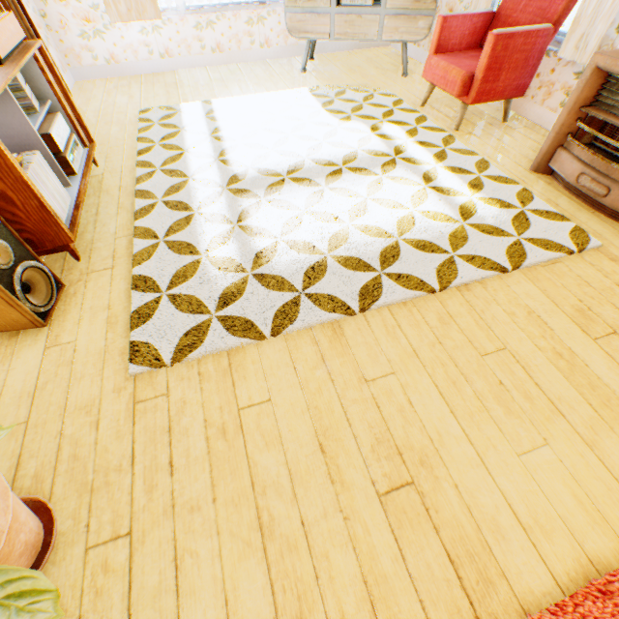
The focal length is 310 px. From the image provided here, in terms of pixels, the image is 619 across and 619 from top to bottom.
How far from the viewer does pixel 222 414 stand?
5.18 ft

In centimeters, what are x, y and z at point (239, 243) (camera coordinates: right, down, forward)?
(-53, -50, 236)

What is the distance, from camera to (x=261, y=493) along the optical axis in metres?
1.36

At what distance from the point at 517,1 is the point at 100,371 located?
17.0 ft

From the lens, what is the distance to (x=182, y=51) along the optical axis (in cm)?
497

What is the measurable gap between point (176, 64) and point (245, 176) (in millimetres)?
3800

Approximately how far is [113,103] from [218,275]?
3921mm

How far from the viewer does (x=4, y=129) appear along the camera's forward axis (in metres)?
2.14

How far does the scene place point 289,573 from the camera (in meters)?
1.20

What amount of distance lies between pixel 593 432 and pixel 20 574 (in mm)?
2283

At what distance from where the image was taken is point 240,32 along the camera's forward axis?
197 inches

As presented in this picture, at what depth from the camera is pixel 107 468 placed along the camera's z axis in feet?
4.70

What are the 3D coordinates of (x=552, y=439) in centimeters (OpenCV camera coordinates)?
(117, 62, 148)

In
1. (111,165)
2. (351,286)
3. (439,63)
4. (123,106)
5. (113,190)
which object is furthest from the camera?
(123,106)

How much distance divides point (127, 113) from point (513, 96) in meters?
4.63

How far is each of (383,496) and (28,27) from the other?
20.2 feet

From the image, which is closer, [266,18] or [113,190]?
[113,190]

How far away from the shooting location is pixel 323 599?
1.15 m

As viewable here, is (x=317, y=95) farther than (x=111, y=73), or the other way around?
(x=111, y=73)

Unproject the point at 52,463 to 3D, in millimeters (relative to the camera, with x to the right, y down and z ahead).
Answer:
(-1202, 722, 1448)

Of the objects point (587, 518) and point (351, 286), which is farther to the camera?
point (351, 286)

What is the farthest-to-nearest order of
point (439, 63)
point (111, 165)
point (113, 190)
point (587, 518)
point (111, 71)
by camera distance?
point (111, 71), point (439, 63), point (111, 165), point (113, 190), point (587, 518)

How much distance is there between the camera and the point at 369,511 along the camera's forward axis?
132 centimetres
